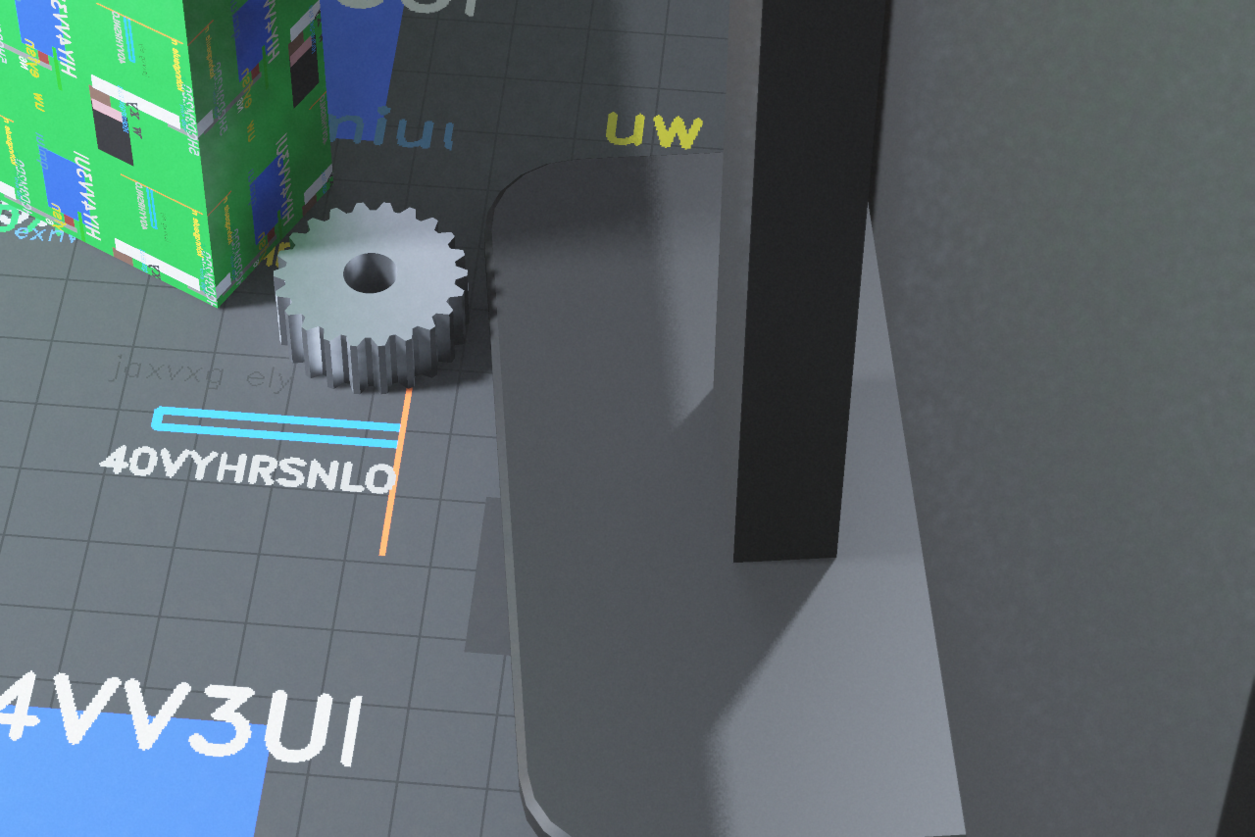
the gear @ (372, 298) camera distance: 0.925m
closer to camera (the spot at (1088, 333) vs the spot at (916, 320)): The spot at (1088, 333)
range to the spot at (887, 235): 0.770m
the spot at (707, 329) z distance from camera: 0.931m
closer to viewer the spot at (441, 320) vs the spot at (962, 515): The spot at (962, 515)
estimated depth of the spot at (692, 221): 0.955m
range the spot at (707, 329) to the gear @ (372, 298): 0.085m
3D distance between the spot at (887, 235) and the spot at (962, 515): 0.105m
